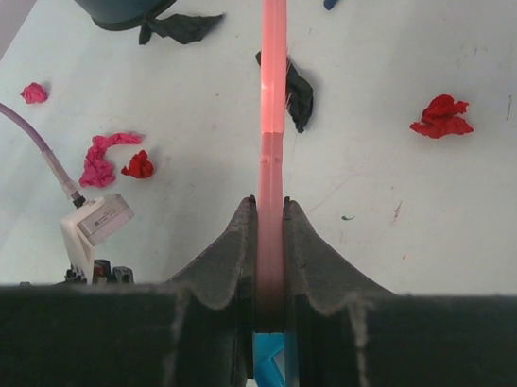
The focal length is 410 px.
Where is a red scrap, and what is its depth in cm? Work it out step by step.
Location: (440, 123)
Edges: (437, 96), (443, 136)
Apparent size = √((443 - 437)² + (136 - 96)²) = 40 px
Physical size ≈ 3.9 cm
Distance from the camera = focal length × physical size / apparent size = 410 × 3.9 / 40 = 40.0 cm
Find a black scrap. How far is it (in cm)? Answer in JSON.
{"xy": [298, 87], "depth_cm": 45.2}
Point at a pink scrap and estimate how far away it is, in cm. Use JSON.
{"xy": [97, 176], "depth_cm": 52.9}
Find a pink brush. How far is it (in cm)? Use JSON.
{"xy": [273, 16], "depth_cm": 16.3}
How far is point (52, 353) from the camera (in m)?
0.031
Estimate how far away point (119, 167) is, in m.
0.535
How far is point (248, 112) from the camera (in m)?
0.485
